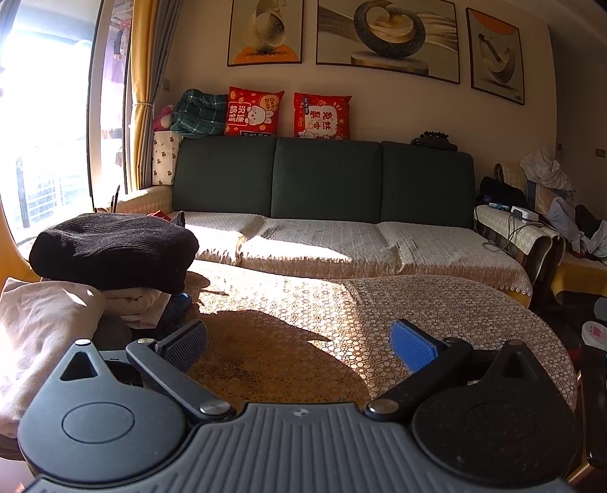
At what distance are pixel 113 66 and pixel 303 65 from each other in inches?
46.32

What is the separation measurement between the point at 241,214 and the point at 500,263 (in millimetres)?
1343

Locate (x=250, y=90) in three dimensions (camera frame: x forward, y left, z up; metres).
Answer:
(1.617, 0.331, 0.996)

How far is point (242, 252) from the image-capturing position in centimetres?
109.6

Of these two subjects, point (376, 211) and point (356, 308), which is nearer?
point (356, 308)

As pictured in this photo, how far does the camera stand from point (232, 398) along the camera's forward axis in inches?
14.82

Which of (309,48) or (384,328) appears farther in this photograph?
(309,48)

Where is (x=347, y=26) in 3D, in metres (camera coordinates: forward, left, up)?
(1.428, -0.282, 1.411)

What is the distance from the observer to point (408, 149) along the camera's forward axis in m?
1.54

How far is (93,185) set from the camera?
1205mm

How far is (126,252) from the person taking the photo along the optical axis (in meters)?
0.36

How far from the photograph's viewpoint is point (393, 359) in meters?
0.47

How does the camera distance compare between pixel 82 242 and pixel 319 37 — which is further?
pixel 319 37

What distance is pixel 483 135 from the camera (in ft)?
5.14

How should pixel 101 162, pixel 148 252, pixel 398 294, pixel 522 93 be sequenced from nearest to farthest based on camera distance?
pixel 148 252 < pixel 398 294 < pixel 101 162 < pixel 522 93

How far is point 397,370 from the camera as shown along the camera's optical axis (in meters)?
0.44

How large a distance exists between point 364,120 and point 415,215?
0.66 meters

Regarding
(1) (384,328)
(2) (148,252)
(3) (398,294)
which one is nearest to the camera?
(2) (148,252)

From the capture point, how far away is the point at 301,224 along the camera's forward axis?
1.44 m

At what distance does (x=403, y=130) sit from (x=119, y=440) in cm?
188.3

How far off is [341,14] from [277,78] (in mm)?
636

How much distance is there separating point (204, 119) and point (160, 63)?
0.48m

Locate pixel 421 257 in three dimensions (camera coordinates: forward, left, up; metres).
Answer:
(1.091, -0.473, -0.042)
